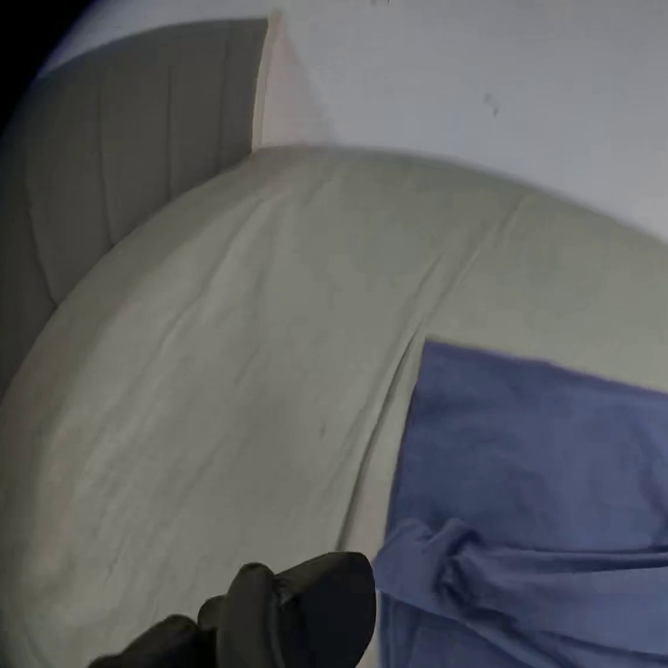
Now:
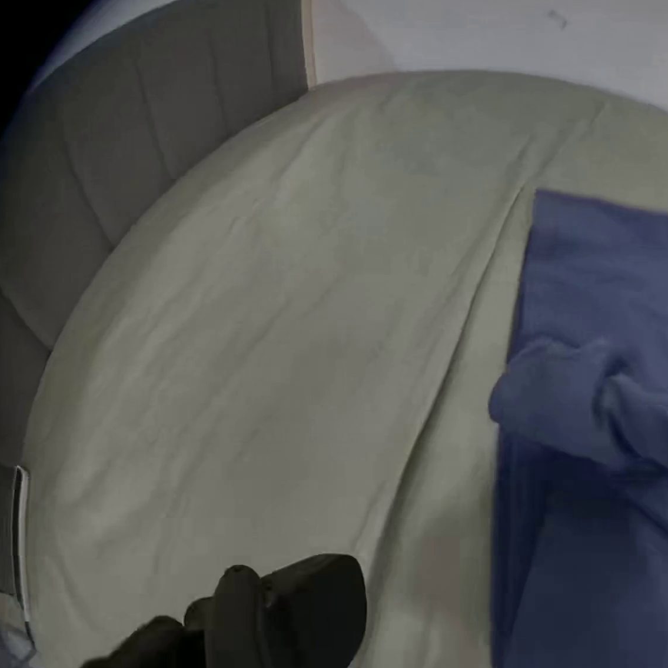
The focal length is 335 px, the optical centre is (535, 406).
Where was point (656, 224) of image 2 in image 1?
[534, 367]
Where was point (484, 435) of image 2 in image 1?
hidden
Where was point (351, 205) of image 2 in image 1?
[266, 342]
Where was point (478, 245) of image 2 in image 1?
[370, 405]
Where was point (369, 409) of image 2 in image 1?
[287, 561]
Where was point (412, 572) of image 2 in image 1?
out of view
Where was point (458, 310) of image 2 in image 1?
[351, 476]
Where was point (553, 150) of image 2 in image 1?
[454, 277]
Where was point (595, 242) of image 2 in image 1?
[472, 398]
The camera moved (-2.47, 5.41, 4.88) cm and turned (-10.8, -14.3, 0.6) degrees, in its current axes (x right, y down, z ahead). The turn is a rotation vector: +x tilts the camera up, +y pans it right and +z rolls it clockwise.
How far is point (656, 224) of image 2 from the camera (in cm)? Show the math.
In image 1: (534, 367)
Lens distortion: too large to triangulate
Estimated depth ≈ 23.1 cm
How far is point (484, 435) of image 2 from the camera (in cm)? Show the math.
In image 1: hidden, so can't triangulate
Estimated depth ≈ 13.2 cm
